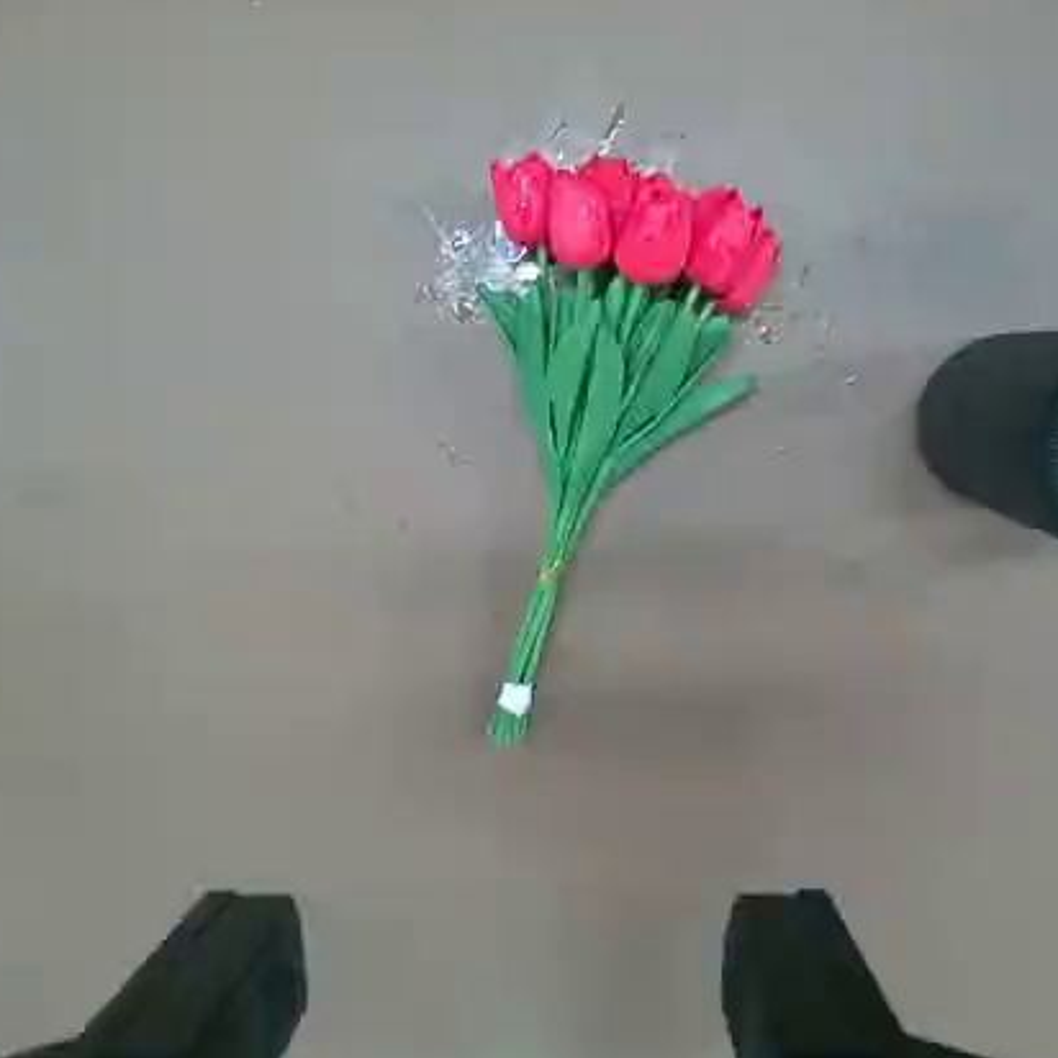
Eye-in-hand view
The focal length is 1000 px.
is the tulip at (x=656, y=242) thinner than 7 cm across yes
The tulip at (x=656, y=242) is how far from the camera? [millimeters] 507
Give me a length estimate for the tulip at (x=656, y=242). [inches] 2
